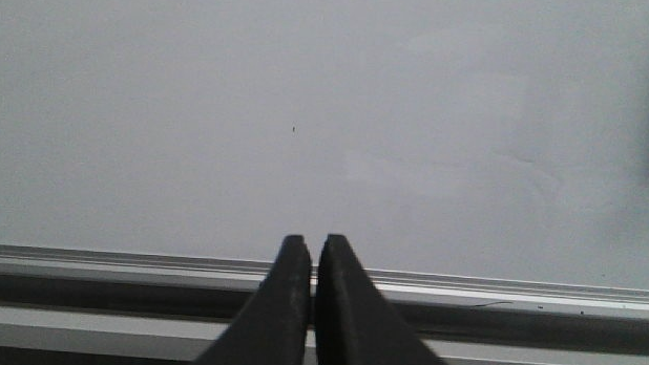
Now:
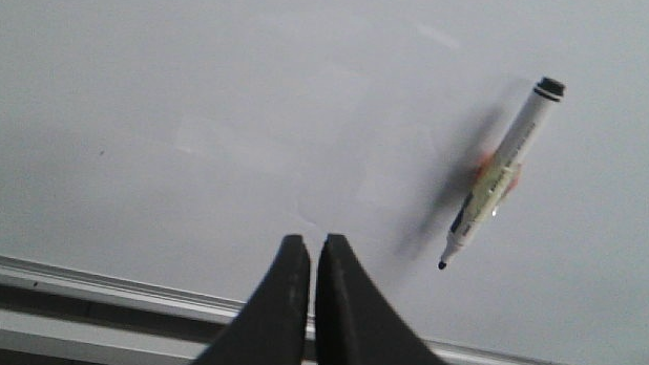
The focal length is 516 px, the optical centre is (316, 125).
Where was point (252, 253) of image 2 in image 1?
[465, 215]
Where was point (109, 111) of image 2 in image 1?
[291, 84]
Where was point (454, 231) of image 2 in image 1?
out of view
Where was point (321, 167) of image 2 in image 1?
[518, 92]
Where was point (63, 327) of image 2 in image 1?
hidden
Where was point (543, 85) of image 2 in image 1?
out of view
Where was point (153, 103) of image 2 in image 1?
[329, 64]
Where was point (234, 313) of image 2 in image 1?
[463, 293]
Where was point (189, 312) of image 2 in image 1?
[414, 298]
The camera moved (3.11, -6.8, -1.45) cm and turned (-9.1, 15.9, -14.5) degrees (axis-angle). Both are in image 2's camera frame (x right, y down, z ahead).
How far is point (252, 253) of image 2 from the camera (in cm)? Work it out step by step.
Same point in image 1: (465, 215)
Lens distortion: small
Without the rotation = (465, 215) rotated by (9.1, -15.9, 14.5) degrees = (302, 146)
Parallax in y = 146 - 253 = -107 px
Pixels from centre = 146 - 125 = 21 px
Depth = (focal length * move down - pixels from centre * move ahead) / parallax = (516 * (-6.8) - 21 * (-1.45)) / (-107) = (-3508.8 - (-30.45)) / (-107) = -3478.35 / (-107) = 32.5 cm
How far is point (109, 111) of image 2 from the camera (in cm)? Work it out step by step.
Same point in image 1: (291, 84)
Lens distortion: small
Without the rotation = (291, 84) rotated by (9.1, -15.9, 14.5) degrees = (163, -29)
Parallax in y = -29 - 111 = -140 px
Pixels from centre = -29 - 125 = -154 px
Depth = (focal length * move down - pixels from centre * move ahead) / parallax = (516 * (-6.8) - (-154) * (-1.45)) / (-140) = (-3508.8 - 223.3) / (-140) = -3732.1 / (-140) = 26.7 cm
